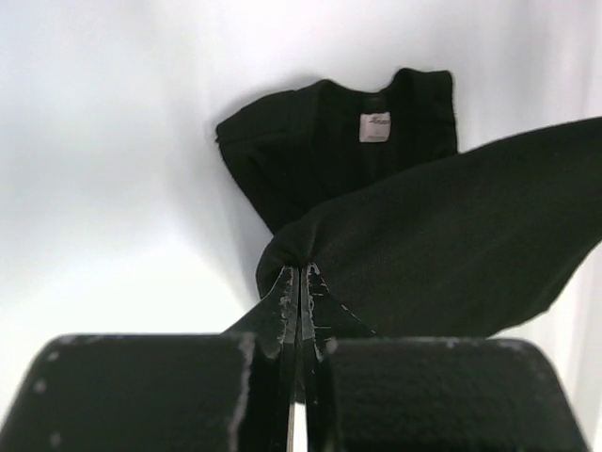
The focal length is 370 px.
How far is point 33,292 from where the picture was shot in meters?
0.177

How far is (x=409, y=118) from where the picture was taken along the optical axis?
0.833ft

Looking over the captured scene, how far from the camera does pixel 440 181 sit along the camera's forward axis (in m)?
0.194

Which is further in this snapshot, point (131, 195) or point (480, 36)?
point (480, 36)

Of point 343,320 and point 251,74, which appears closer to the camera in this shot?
point 343,320

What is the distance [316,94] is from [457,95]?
12.2cm

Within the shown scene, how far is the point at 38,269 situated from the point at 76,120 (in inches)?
2.93

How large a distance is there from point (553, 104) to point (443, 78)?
0.140 meters

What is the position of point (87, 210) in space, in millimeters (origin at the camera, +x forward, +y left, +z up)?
(181, 108, 9)

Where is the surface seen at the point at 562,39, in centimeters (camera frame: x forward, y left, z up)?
(31.4, -22.3, 16.4)

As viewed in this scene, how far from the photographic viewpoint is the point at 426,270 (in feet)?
0.723

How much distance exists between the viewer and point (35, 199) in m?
0.170

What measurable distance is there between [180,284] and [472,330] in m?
0.215

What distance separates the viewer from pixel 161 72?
183 millimetres

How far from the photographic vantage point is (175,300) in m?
0.209

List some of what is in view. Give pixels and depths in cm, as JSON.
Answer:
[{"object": "neck label", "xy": [374, 126], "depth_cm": 24.4}]

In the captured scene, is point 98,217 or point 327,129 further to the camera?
point 327,129

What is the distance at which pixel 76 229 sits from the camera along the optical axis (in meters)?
0.180
